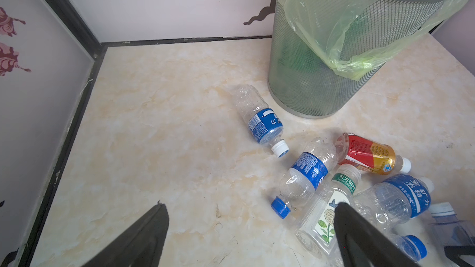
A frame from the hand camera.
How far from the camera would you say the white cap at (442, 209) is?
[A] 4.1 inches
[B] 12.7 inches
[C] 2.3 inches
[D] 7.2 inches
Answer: B
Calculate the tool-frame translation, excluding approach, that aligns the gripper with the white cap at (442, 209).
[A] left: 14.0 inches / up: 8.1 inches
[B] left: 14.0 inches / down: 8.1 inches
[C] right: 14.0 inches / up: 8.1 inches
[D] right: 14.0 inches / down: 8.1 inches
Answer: D
